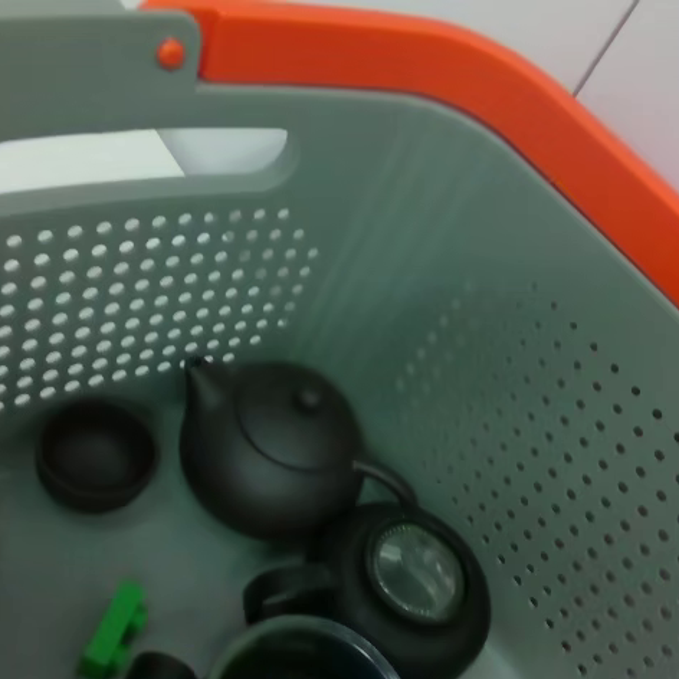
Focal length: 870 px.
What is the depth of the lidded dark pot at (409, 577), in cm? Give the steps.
Real span ~ 7.4 cm
Opposite edges: (308, 555), (489, 629)
Span in pixels = sqrt((489 - 308)**2 + (629 - 555)**2) = 196 px
Distance from the camera = focal length * real span / span in pixels = 870 * 7.4 / 196 = 32.8 cm
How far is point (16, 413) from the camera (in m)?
0.342
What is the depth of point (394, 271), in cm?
35.9
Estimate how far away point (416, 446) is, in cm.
38.5
